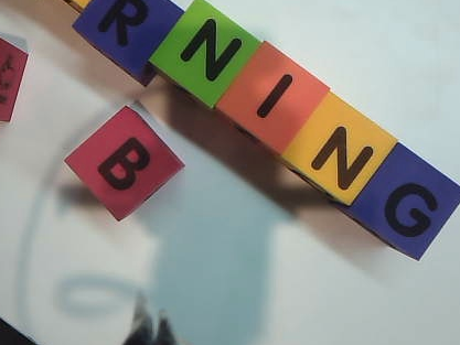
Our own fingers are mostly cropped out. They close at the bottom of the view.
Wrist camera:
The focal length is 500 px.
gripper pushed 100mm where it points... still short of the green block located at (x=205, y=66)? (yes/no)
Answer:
Yes
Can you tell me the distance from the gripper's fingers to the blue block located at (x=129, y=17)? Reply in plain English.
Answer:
Looks like 240mm.
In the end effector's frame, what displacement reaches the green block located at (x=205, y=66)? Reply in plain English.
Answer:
Using the gripper's own axes, the move from the fingertips to the green block located at (x=205, y=66) is 7mm to the right, 41mm down and 220mm forward.
